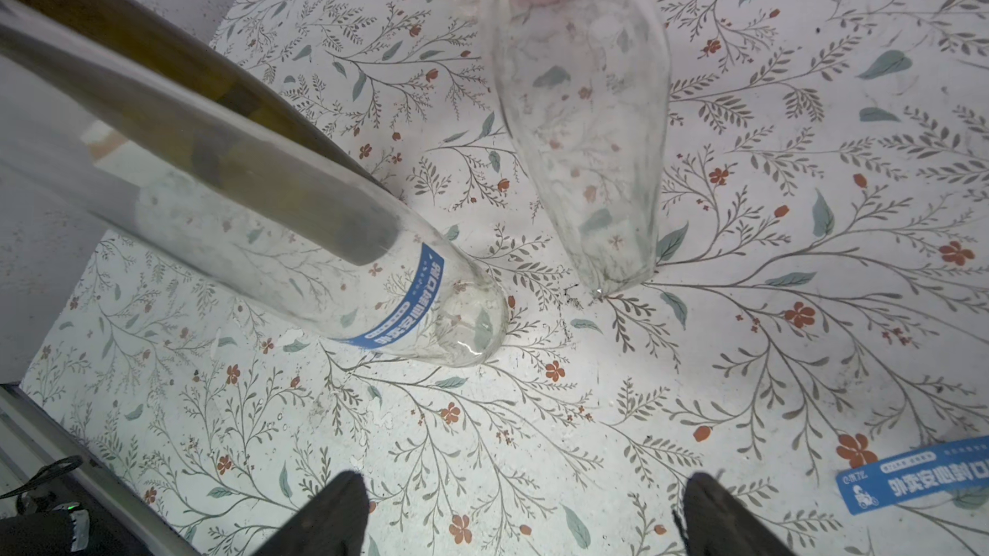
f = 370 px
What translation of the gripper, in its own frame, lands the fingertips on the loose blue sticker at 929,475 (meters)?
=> Right: 0.219 meters, down: 0.089 meters and forward: 0.076 meters
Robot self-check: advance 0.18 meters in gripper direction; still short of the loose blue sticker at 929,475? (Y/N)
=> N
